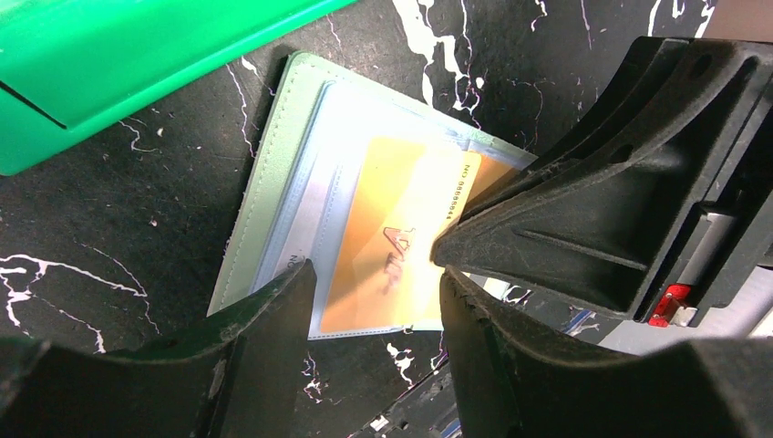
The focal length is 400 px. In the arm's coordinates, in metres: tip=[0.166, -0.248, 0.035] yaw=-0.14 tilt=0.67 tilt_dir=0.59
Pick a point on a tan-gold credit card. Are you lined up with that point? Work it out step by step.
Tan-gold credit card: pixel (417, 177)
Spot straight below the gripper: (360, 257)
Error right in the picture ≈ 0.025 m
Error up in the picture ≈ 0.030 m
Picture right, in the arm's axes = (cos(yaw), sin(yaw)) = (cos(-0.14), sin(-0.14)) = (0.990, -0.140)
Picture up, in the arm's axes = (-sin(yaw), cos(yaw)) = (0.140, 0.990)
Move = error right × picture right + error up × picture up = 0.025 × (0.990, -0.140) + 0.030 × (0.140, 0.990) = (0.029, 0.026) m
Target = tip + move = (0.166, -0.248) + (0.029, 0.026) = (0.195, -0.222) m
Length of the move = √(0.029² + 0.026²) = 0.039 m
Lined up (within 0.02 m)? 0.039 ≥ 0.02, so no
